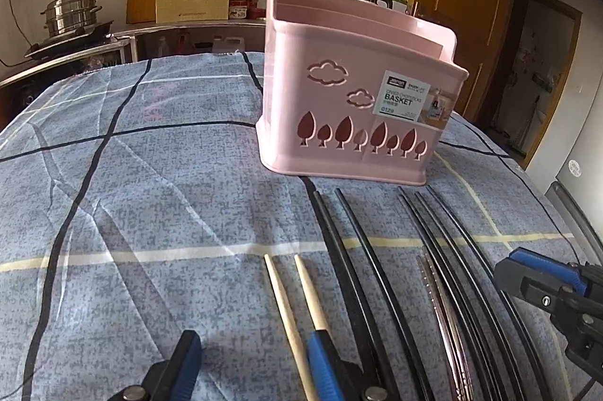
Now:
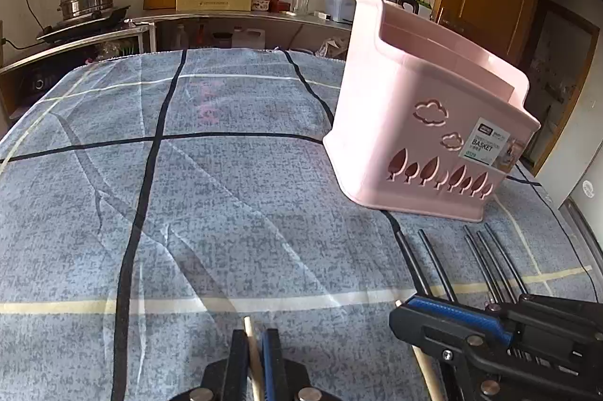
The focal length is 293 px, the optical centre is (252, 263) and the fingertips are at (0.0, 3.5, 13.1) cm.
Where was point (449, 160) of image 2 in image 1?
[363, 119]
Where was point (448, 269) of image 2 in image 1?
[369, 224]
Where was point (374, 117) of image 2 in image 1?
[275, 87]
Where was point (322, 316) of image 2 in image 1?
[216, 263]
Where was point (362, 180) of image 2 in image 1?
[276, 149]
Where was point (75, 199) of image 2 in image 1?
[35, 188]
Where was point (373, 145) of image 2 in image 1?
[278, 114]
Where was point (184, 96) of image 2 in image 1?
[139, 99]
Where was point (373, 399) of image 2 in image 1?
[260, 342]
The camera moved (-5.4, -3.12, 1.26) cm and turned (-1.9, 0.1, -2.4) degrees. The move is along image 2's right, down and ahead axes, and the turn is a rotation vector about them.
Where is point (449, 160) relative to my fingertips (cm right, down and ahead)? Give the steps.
Match in image 1: (363, 119)
Lens distortion: too large to triangulate
Depth ≈ 15.7 cm
Right of the camera ≈ 13.4 cm
Down from the camera ≈ -7.0 cm
From the fingertips = (right, down, depth) − fingertips = (13.4, -7.0, 15.7) − (0.0, 3.5, 13.1) = (13.4, -10.5, 2.6) cm
Would the fingertips close on that exact spot? no
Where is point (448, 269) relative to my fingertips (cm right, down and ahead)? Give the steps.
Match in image 1: (369, 224)
Lens distortion: too large to triangulate
Depth ≈ 16.1 cm
Right of the camera ≈ 12.9 cm
Down from the camera ≈ 0.4 cm
From the fingertips = (right, down, depth) − fingertips = (12.9, 0.4, 16.1) − (0.0, 3.5, 13.1) = (12.9, -3.1, 3.0) cm
Would the fingertips close on that exact spot? no
